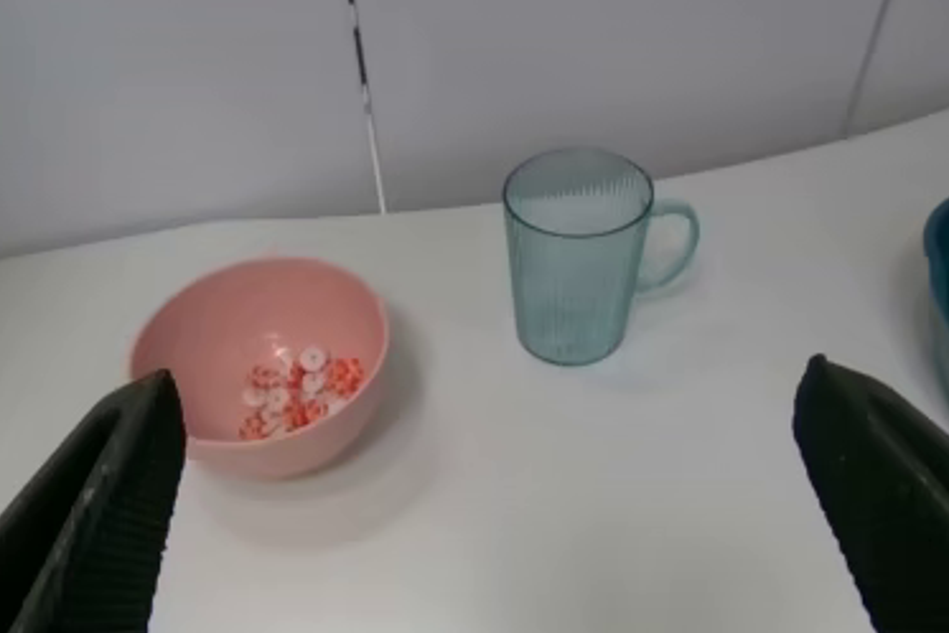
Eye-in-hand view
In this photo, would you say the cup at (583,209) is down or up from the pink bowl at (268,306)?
up
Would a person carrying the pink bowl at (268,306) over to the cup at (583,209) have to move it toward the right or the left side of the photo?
right
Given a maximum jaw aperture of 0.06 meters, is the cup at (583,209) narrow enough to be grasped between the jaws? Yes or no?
no
